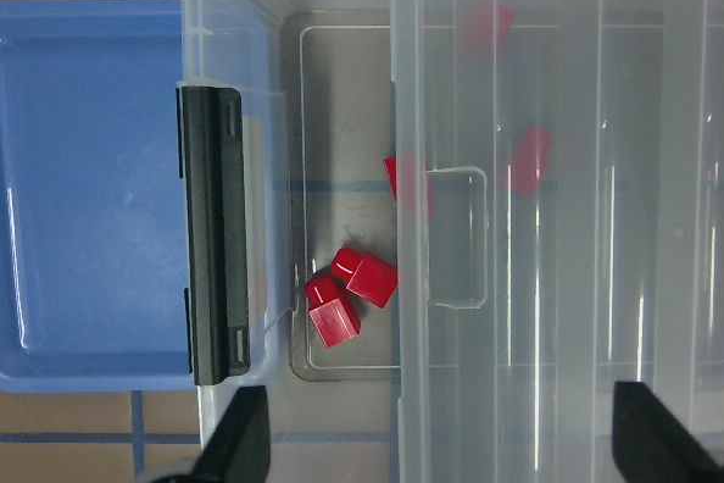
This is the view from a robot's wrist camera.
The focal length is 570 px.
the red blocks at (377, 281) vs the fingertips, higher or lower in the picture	higher
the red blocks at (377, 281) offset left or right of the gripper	2.8cm left
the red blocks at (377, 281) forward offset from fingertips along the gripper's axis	30.5cm
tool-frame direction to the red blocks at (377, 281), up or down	down
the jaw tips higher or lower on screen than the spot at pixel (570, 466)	higher
